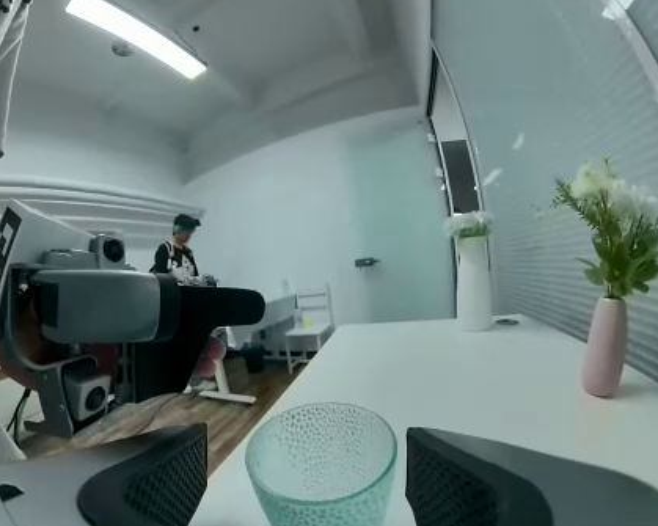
Q1. Tell me how far into the scene pixel x=310, y=336 sits, measured from the camera.
a: 10126 millimetres b: 1034 millimetres c: 4733 millimetres d: 2212 millimetres
A1. d

Q2. What's the camera's distance to pixel x=252, y=518?
a: 379 millimetres b: 117 millimetres c: 257 millimetres d: 173 millimetres
A2. b

Q3. Range to pixel x=509, y=385?
a: 290 millimetres b: 71 millimetres c: 143 millimetres d: 587 millimetres
A3. a

Q4. Need to know if pixel x=399, y=338 is further from the camera than pixel x=217, y=184.
a: Yes b: No
A4. b

